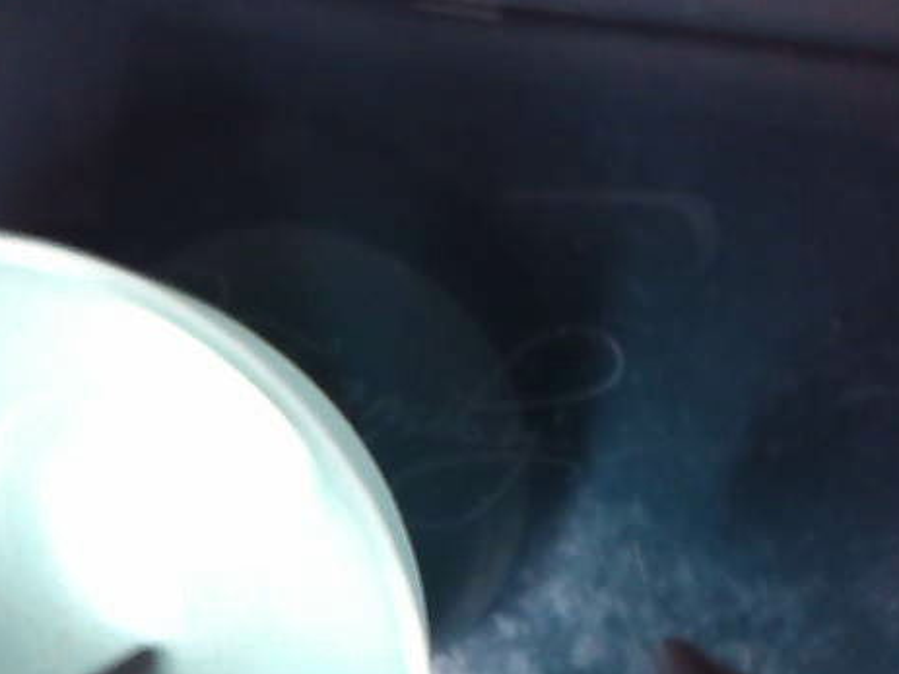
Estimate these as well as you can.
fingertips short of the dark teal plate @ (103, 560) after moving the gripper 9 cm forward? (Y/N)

N

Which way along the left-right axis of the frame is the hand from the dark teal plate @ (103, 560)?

right

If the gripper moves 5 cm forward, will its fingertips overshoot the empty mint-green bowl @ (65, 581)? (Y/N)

Y

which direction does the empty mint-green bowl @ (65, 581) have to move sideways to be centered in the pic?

right

